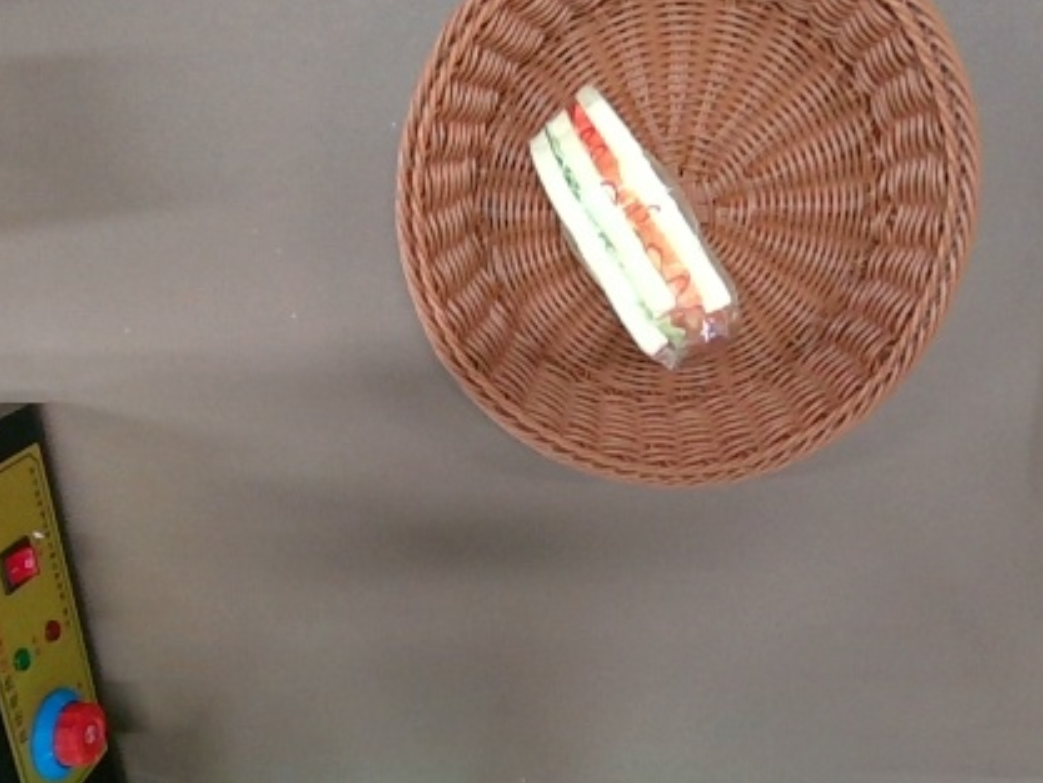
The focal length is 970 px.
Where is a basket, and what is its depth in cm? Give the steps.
Position in the image: (821, 201)
Endpoints: (398, 193), (976, 193)
Span in pixels = 976 - 398 = 578 px
Actual span ~ 28.9 cm
Distance = focal length * actual span / span in pixels = 970 * 28.9 / 578 = 48.5 cm
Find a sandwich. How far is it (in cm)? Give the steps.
Position in the image: (626, 221)
Endpoints: (581, 255), (676, 198)
Span in pixels = sqrt((676 - 581)**2 + (255 - 198)**2) = 111 px
Actual span ~ 5.1 cm
Distance = focal length * actual span / span in pixels = 970 * 5.1 / 111 = 44.6 cm
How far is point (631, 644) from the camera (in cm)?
65.1
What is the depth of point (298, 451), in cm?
61.0
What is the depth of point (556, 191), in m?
0.49
